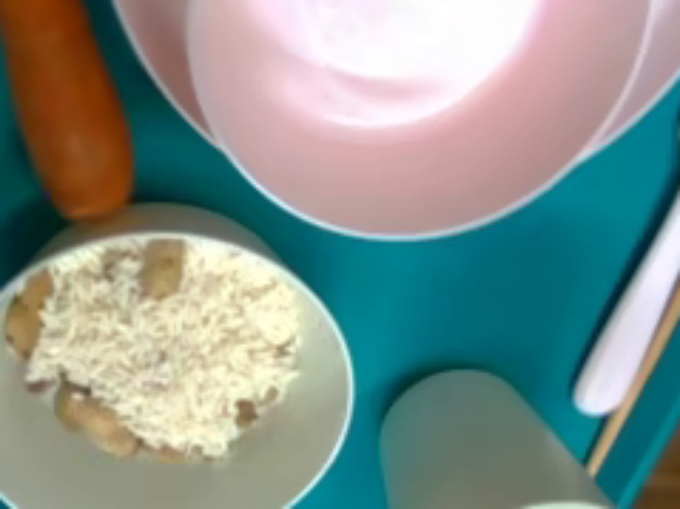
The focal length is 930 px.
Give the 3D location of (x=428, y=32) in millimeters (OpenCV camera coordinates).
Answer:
(26, -66, 278)

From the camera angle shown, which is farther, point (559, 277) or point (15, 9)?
point (559, 277)

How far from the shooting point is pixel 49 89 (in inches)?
9.71

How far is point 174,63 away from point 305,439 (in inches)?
5.16

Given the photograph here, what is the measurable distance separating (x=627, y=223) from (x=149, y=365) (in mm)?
174

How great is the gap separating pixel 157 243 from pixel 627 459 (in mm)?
212

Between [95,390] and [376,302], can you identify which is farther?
[376,302]

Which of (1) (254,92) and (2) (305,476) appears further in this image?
(2) (305,476)

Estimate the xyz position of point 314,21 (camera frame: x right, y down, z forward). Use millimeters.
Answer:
(-8, -67, 267)

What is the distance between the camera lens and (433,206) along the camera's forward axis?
27.6 cm

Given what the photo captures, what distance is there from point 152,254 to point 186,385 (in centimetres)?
4.4

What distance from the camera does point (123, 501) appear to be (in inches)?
12.16

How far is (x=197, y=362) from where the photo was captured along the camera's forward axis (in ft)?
0.969

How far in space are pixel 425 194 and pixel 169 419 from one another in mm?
109

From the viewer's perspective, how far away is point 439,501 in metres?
0.290

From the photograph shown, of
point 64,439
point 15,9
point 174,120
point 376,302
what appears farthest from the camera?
point 376,302

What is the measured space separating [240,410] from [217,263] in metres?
0.054

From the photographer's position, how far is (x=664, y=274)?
0.339 metres

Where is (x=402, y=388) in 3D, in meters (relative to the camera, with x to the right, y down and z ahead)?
(0.023, 0.050, 0.351)

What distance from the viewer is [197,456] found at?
32.2 centimetres

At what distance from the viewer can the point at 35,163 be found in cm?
25.8

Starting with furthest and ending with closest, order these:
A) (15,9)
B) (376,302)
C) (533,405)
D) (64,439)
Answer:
(533,405)
(376,302)
(64,439)
(15,9)

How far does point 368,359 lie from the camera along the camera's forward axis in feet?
1.122
